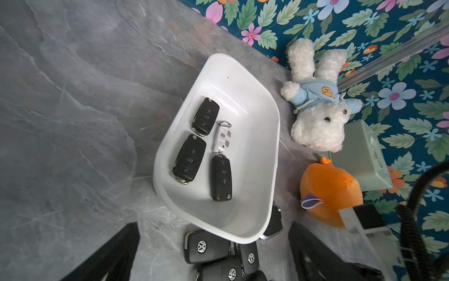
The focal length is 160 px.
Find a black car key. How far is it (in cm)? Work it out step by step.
Pixel: (204, 118)
Opposite edges: (196, 113), (215, 121)
Size in the image = sqrt((215 - 196)**2 + (121 - 113)**2) = 21 px
Real size ~ 3.4 cm
Distance = focal length * real size / size in the image = 160 * 3.4 / 21 = 25.9 cm
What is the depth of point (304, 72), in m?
0.46
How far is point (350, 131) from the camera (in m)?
0.49
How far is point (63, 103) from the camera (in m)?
0.18
